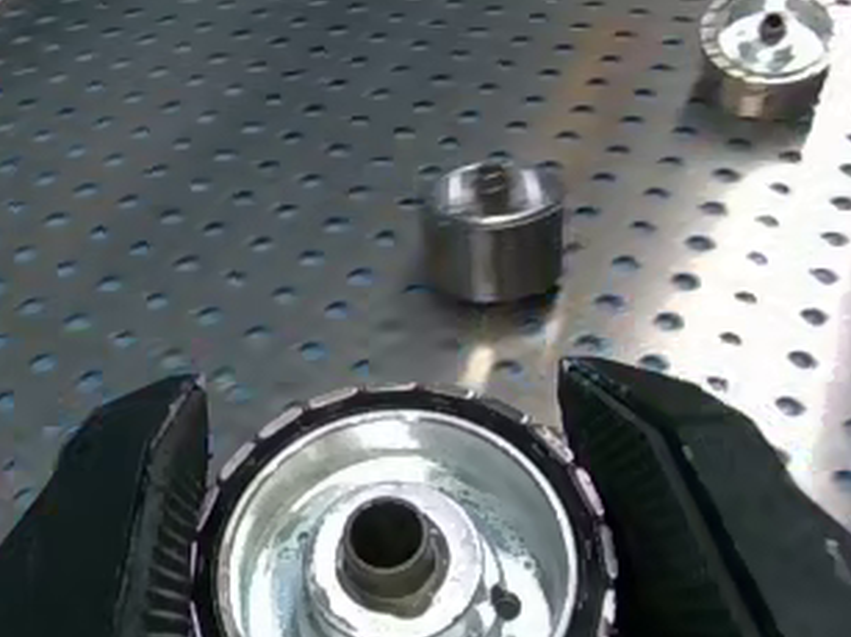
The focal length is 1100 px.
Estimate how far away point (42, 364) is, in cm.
26.3
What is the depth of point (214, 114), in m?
0.326
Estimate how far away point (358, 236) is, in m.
0.281
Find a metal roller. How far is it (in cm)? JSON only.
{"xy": [406, 552], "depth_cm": 8.5}
